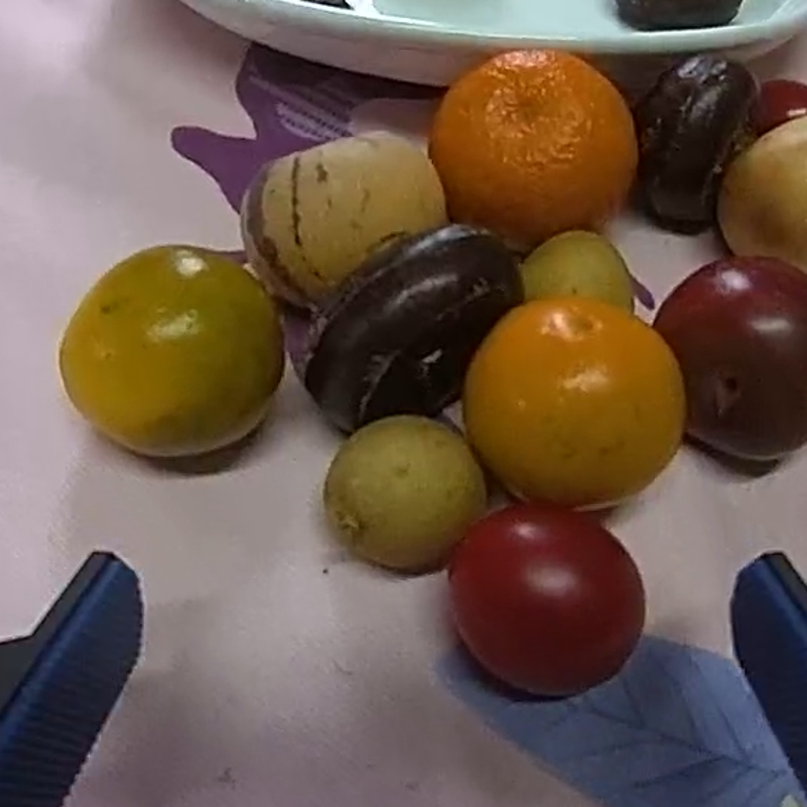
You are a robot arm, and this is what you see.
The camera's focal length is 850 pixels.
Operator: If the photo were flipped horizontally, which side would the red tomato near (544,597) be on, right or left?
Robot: Left
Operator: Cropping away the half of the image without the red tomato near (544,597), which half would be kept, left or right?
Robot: Right
